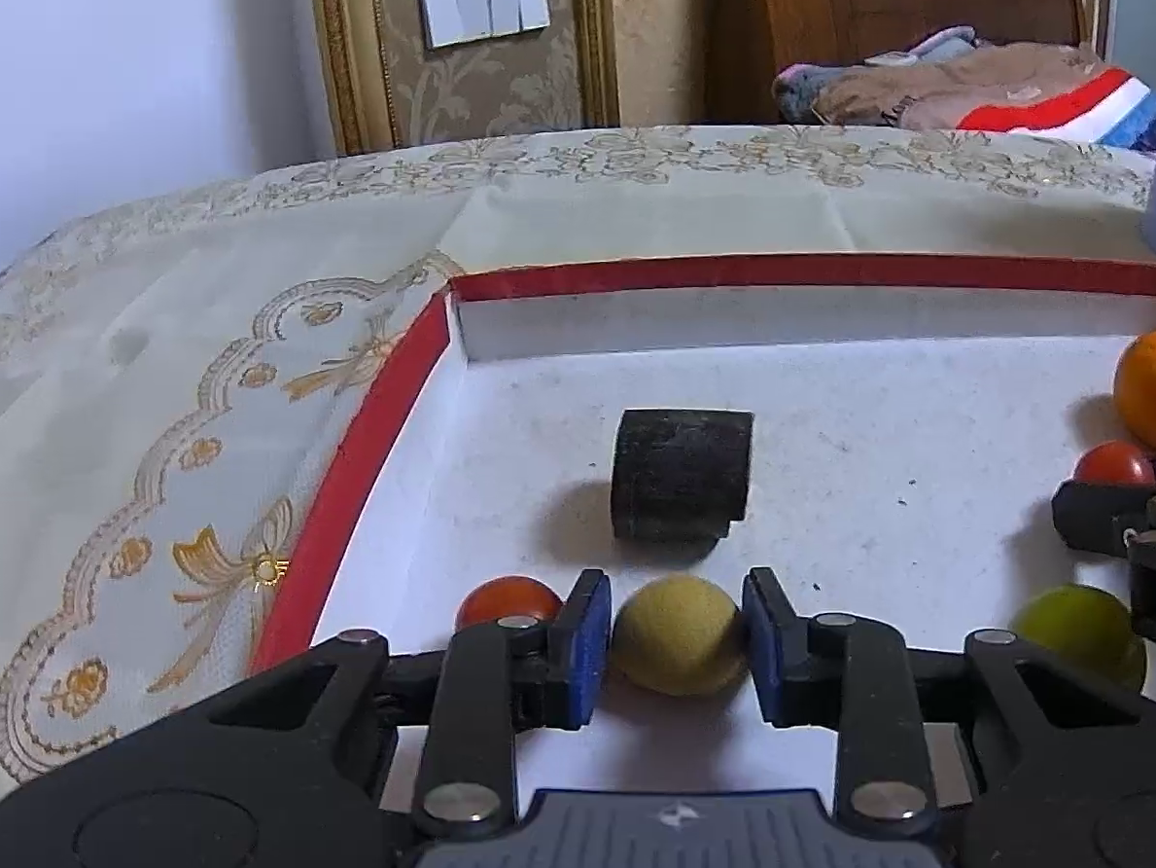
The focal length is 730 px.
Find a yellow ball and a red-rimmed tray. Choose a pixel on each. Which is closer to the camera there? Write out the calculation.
Yellow ball: at (678, 636), depth ≈ 13.7 cm
Red-rimmed tray: at (356, 443), depth ≈ 18.1 cm
Compare the depths: 13.7 < 18.1
Closer: yellow ball
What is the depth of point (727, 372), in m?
0.254
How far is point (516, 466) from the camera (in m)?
0.218
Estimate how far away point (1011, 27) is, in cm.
160.9
